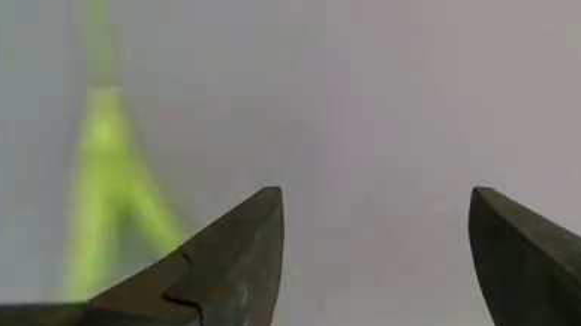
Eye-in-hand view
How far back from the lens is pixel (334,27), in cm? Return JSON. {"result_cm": 22}
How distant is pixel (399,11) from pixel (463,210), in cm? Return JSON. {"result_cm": 10}
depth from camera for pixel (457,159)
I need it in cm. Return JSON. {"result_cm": 22}
